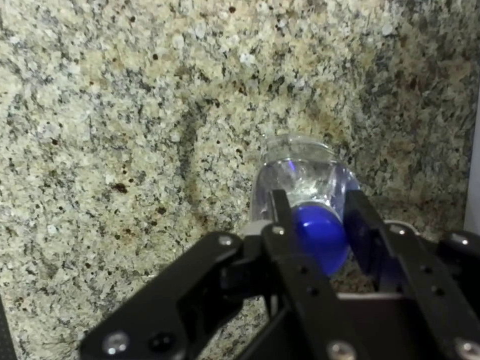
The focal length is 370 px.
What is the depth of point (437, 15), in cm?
31.2
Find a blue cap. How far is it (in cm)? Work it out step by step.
Pixel: (322, 239)
Edge pixels: (304, 205), (341, 266)
Size in pixels = sqrt((341 - 304)^2 + (266 - 205)^2) = 71 px
Actual size ≈ 3.1 cm
Depth = focal length * actual size / size in pixels = 370 * 3.1 / 71 = 16.2 cm
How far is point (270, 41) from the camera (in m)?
0.308
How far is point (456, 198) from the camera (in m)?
0.358
